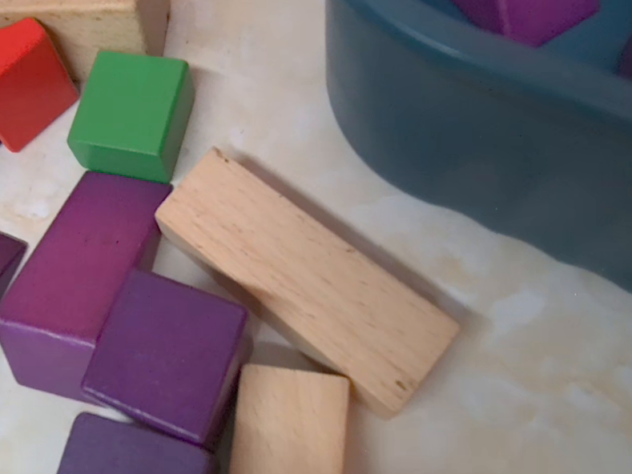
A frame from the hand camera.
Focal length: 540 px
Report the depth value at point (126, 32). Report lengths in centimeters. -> 15.4 cm
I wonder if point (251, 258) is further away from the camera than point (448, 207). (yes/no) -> no
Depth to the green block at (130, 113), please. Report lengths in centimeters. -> 15.0 cm
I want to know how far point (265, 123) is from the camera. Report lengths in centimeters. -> 16.9 cm
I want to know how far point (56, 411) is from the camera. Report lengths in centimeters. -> 12.9 cm
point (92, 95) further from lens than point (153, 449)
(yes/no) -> yes
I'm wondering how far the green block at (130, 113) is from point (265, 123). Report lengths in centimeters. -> 4.1 cm
